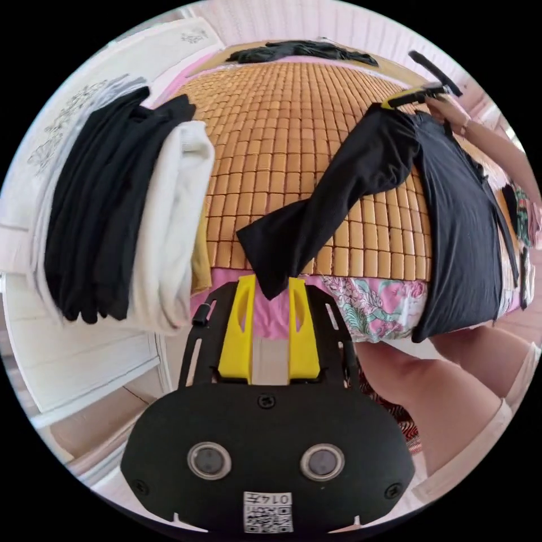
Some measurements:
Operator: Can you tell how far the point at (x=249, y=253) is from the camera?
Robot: 22.9 centimeters or so.
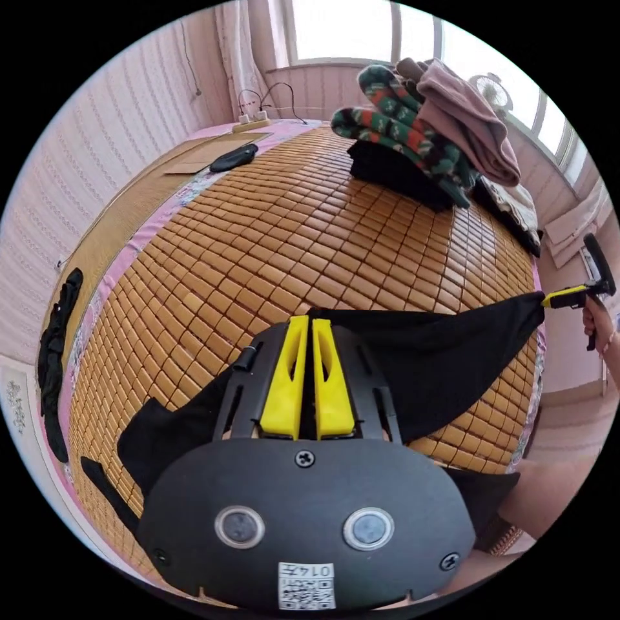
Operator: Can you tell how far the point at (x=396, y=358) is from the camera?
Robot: 20.8 centimeters or so.
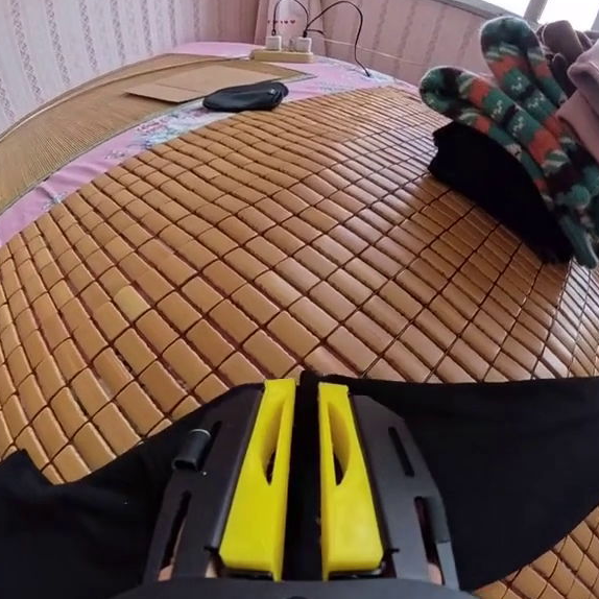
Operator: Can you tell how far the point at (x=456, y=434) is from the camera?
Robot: 18.5 centimeters or so.
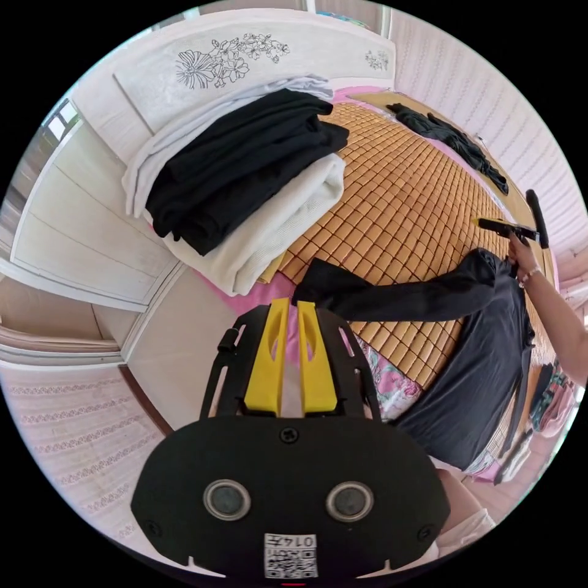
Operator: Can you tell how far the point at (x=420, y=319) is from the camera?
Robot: 27.0 centimeters or so.
